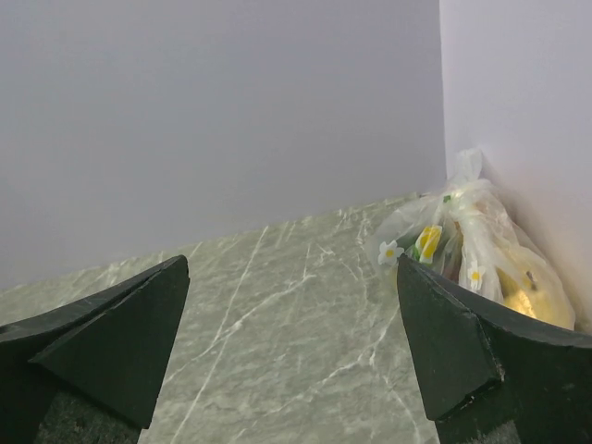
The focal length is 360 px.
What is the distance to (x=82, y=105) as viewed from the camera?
2.108ft

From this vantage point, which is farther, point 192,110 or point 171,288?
point 192,110

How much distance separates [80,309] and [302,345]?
17.38 inches

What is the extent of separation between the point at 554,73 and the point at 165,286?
16.72 inches

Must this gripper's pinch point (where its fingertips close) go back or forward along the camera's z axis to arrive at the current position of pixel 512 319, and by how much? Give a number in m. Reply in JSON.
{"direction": "back", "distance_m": 0.066}

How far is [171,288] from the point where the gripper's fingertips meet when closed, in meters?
0.046

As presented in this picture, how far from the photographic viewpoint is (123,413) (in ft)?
0.321

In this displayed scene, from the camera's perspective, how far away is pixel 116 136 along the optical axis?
2.212 feet

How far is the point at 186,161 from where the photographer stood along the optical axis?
2.326ft

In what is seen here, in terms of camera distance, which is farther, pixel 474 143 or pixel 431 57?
pixel 431 57

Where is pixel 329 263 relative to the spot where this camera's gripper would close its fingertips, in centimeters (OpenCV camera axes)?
(5.2, 5.6, 48.8)

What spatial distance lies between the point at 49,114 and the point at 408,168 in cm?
68.4

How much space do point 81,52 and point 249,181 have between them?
357 mm

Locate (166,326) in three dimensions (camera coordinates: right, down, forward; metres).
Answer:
(-0.048, 0.037, 0.127)

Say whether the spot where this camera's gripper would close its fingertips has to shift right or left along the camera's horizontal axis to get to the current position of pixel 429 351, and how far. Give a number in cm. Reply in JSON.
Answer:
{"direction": "right", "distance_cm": 4.4}

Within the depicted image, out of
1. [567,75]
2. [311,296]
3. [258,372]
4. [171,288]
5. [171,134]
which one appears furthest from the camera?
[171,134]

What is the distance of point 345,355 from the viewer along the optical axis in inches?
18.59

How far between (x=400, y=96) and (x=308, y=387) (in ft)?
1.692

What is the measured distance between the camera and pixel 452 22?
0.558 m

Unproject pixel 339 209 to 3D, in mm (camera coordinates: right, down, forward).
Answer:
(76, -23, 776)

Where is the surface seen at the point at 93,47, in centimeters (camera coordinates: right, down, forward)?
(-34.7, -28.6, 59.6)

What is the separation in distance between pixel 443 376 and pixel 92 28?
0.707 metres

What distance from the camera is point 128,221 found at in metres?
0.771

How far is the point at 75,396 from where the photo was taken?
77 mm

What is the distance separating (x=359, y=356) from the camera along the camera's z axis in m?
0.466

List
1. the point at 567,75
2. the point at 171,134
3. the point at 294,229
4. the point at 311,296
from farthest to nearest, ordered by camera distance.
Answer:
the point at 294,229 → the point at 171,134 → the point at 311,296 → the point at 567,75
